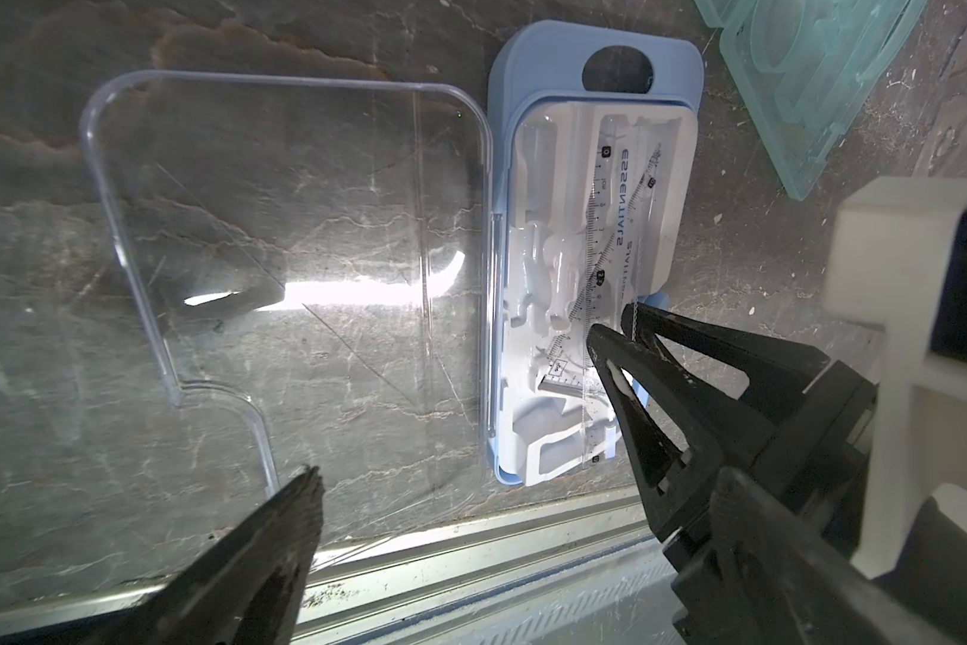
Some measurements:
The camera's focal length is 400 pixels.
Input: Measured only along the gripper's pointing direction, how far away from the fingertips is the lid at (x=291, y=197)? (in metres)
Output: Around 0.056 metres forward.
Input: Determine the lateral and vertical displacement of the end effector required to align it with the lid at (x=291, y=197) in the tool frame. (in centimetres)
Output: You'd move 6.9 centimetres left and 5.2 centimetres up.
